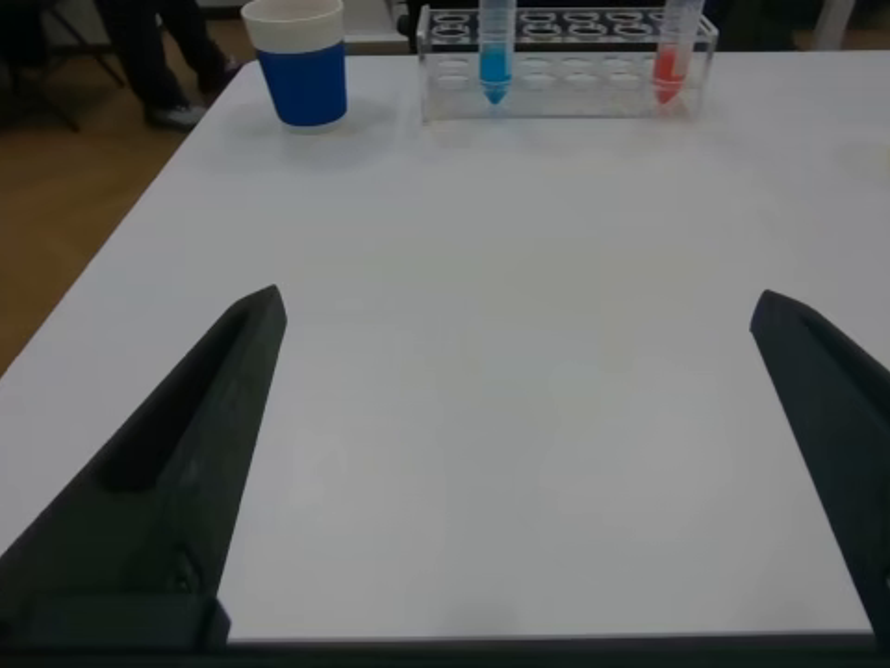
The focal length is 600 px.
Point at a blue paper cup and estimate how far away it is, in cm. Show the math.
Pixel: (293, 26)
Opposite edges: (262, 66), (344, 63)
Size in pixels = sqrt((344 - 262)**2 + (66 - 63)**2) = 82 px
Real size ~ 6.2 cm
Distance = focal length * real size / size in pixels = 600 * 6.2 / 82 = 45.4 cm
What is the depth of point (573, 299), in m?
0.343
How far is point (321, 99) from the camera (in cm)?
48.0
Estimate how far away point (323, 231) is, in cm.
39.6
